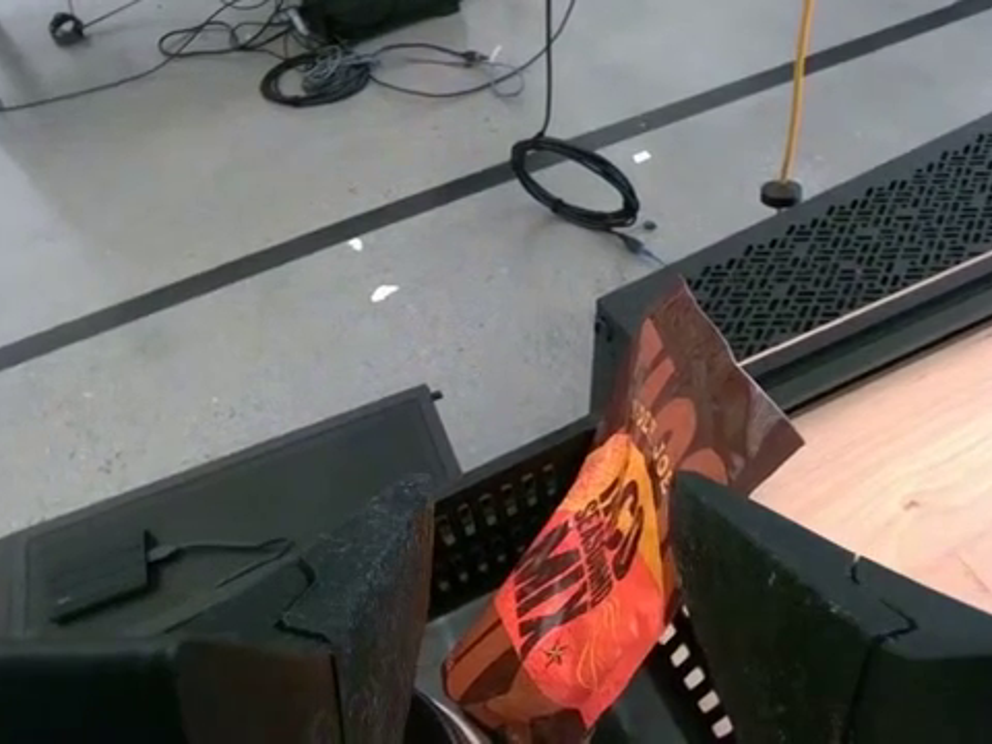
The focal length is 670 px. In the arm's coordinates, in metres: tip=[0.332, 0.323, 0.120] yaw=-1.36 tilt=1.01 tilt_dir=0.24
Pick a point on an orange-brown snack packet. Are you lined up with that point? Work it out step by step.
Orange-brown snack packet: at (592, 548)
Going straight down, the gripper lands at: (540, 623)
Offset right in the picture ≈ 0.014 m
Offset up in the picture ≈ 0.016 m
Picture right, in the arm's axes = (cos(yaw), sin(yaw)) = (cos(-1.36), sin(-1.36)) = (0.209, -0.978)
Picture up, in the arm's axes = (-sin(yaw), cos(yaw)) = (0.978, 0.209)
Move = offset right × picture right + offset up × picture up = 0.014 × (0.209, -0.978) + 0.016 × (0.978, 0.209) = (0.019, -0.010) m
Goal = tip + move = (0.332, 0.323) + (0.019, -0.010) = (0.351, 0.313) m
Length of the move = √(0.019² + (-0.010)²) = 0.021 m
Lined up (within 0.02 m)? 0.021 ≥ 0.02, so no
